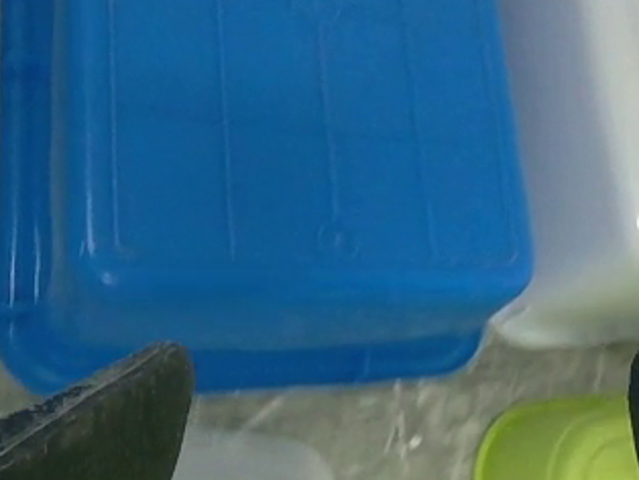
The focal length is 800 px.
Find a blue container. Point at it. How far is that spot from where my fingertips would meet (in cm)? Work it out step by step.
Where the fingertips would meet: pixel (446, 370), depth: about 14.9 cm
Blue container: pixel (259, 161), depth: about 39.9 cm
Forward = object depth - fingertip depth = 39.9 - 14.9 = 25.0 cm
Right of the fingertips: about -9.1 cm
Down from the fingertips: about -7.3 cm
Total distance = sqrt(forward^2 + right^2 + down^2) = sqrt(25.0^2 + (-9.1)^2 + (-7.3)^2) = 27.6 cm
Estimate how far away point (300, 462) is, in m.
0.50
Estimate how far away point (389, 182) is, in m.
0.43
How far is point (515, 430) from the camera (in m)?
0.56
